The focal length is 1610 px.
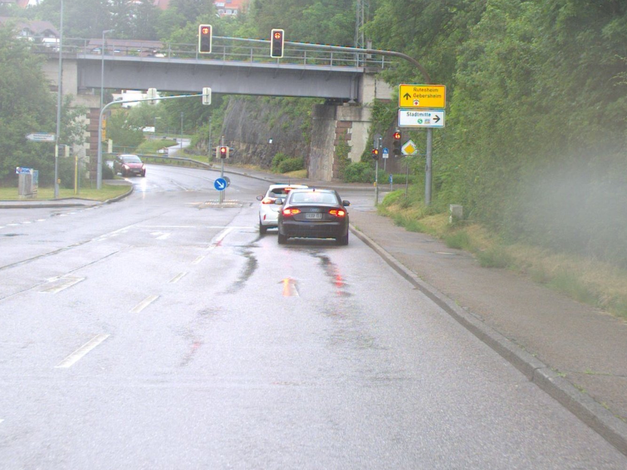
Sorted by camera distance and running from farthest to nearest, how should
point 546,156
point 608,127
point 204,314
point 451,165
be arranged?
point 451,165
point 546,156
point 608,127
point 204,314

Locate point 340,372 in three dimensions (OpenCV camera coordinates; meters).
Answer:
(0.23, 1.14, 13.47)

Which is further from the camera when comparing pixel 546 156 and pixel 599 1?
pixel 546 156

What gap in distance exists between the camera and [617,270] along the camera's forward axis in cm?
2628

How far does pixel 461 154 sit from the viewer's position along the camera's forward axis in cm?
5403

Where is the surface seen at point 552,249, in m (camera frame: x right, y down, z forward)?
(4.83, 0.30, 32.54)

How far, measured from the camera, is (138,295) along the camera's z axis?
72.7 feet

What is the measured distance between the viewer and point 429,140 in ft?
216

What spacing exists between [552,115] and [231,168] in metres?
41.9

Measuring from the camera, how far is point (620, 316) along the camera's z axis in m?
20.2

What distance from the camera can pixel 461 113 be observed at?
55.1 m

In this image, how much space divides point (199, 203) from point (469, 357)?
200ft

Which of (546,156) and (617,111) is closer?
(617,111)

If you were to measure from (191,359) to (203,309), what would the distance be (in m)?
5.57

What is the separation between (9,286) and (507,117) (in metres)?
19.3

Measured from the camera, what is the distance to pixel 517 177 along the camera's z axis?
39.0 meters

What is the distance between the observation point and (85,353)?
1453 cm

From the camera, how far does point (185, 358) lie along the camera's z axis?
1425 cm

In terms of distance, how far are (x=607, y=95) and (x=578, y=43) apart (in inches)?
43.9

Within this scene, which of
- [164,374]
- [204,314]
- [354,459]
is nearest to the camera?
[354,459]

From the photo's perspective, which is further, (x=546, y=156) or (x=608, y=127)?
(x=546, y=156)

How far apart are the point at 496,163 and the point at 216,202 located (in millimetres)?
33782

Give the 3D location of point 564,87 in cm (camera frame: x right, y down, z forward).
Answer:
(499, -292, 3210)
